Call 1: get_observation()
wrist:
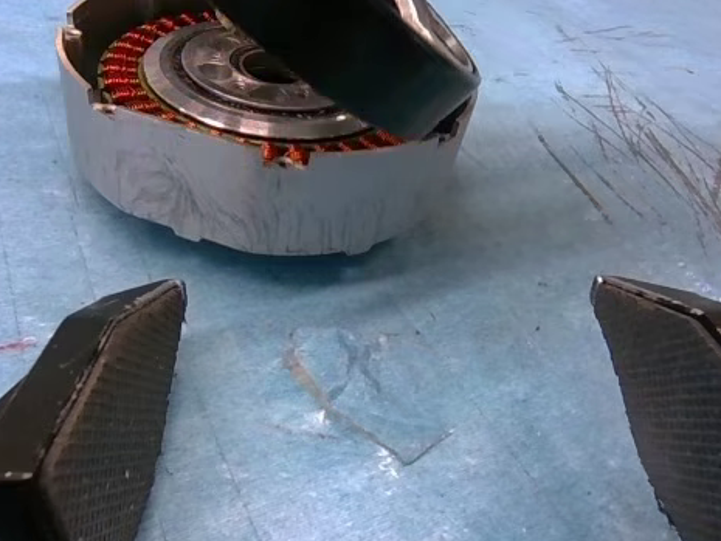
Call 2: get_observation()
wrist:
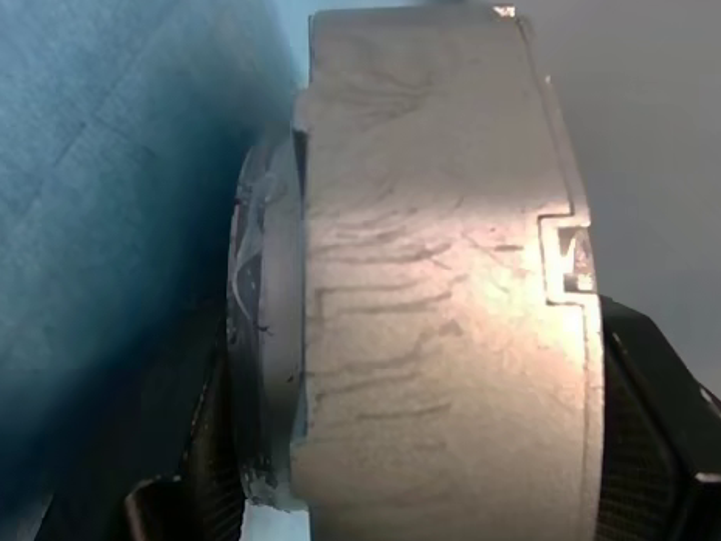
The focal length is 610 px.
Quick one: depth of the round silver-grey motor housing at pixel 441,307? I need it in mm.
62 millimetres.
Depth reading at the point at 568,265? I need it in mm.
65 millimetres.
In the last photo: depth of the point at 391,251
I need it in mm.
63 millimetres.
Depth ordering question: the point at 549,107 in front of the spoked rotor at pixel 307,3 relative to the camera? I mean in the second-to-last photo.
No.
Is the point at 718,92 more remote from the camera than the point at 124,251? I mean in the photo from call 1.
Yes.
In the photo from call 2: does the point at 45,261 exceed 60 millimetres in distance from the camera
Yes.
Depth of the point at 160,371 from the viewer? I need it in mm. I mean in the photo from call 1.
96 millimetres.
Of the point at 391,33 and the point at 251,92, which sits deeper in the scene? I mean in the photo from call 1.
The point at 251,92.
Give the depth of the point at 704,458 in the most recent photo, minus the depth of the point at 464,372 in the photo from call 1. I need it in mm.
-61 millimetres.
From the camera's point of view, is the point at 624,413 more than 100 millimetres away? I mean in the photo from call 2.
No.
